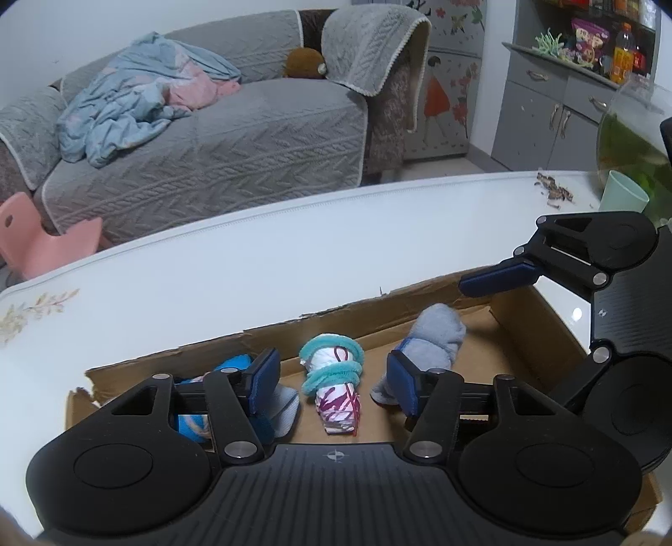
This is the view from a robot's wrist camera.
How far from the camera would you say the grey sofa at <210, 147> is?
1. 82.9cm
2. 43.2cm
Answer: 1. 82.9cm
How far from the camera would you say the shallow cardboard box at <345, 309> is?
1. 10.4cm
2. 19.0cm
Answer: 2. 19.0cm
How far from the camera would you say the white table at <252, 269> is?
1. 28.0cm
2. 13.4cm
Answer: 1. 28.0cm
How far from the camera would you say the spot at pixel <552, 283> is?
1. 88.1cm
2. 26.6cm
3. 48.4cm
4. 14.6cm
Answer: 2. 26.6cm
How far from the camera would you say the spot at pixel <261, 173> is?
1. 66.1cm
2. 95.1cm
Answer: 2. 95.1cm
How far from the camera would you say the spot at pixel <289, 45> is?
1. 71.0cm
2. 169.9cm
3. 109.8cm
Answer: 3. 109.8cm
